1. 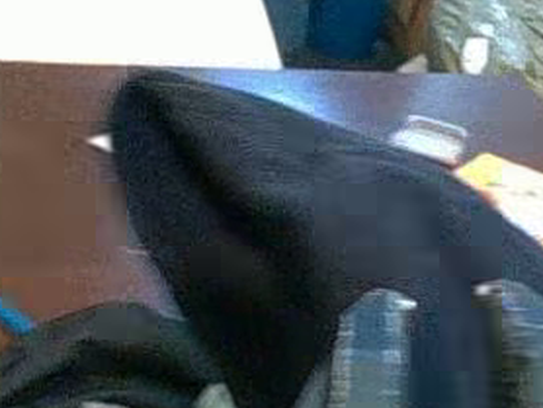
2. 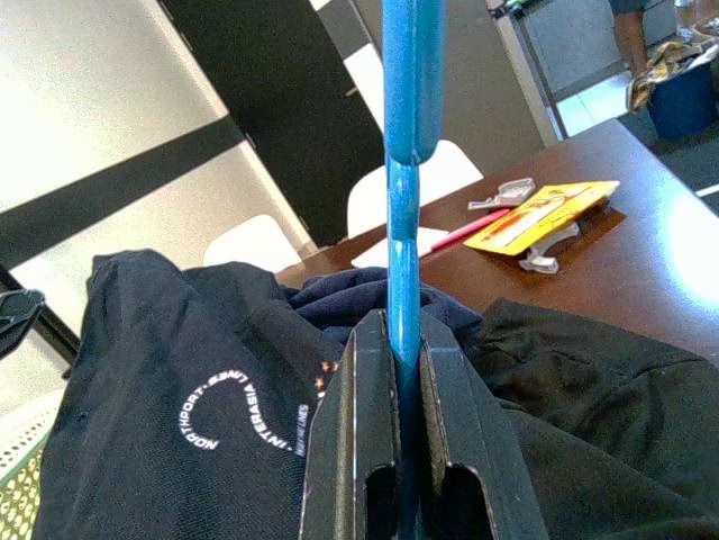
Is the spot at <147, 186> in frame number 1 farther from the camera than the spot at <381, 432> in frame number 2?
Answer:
yes
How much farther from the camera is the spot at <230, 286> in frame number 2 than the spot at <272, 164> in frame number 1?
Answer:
0.130 meters
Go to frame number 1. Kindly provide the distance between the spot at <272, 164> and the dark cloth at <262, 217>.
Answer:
0.011 meters
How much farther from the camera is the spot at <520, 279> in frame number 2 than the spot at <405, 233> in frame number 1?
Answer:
0.263 meters
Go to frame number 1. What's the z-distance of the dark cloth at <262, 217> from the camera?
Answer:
0.138 meters
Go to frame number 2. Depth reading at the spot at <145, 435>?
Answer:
0.189 meters
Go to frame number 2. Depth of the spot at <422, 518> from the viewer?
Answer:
0.076 meters
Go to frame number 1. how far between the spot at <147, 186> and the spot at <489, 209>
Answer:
0.065 meters
